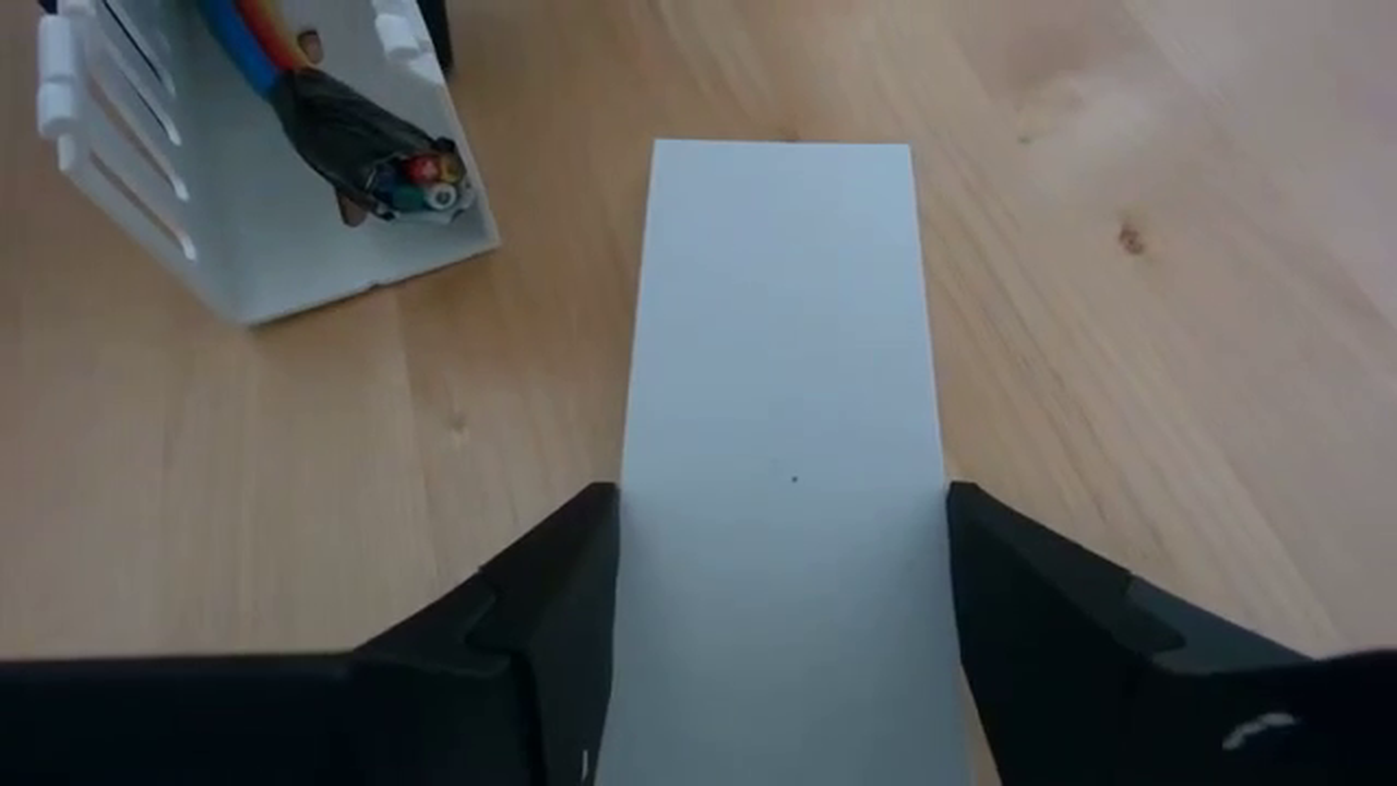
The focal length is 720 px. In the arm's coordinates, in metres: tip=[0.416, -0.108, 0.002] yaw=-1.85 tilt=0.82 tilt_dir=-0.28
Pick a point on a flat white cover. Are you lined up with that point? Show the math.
Flat white cover: pixel (786, 396)
Going straight down, the gripper lands at: (777, 524)
Error right in the picture ≈ 0.002 m
Error up in the picture ≈ 0.021 m
Picture right, in the arm's axes = (cos(yaw), sin(yaw)) = (cos(-1.85), sin(-1.85)) = (-0.276, -0.961)
Picture up, in the arm's axes = (-sin(yaw), cos(yaw)) = (0.961, -0.276)
Move = error right × picture right + error up × picture up = 0.002 × (-0.276, -0.961) + 0.021 × (0.961, -0.276) = (0.020, -0.008) m
Target = tip + move = (0.416, -0.108) + (0.020, -0.008) = (0.436, -0.116) m
Distance to move = √(0.020² + (-0.008)²) = 0.022 m
Lined up (within 0.02 m)? 0.022 ≥ 0.02, so no
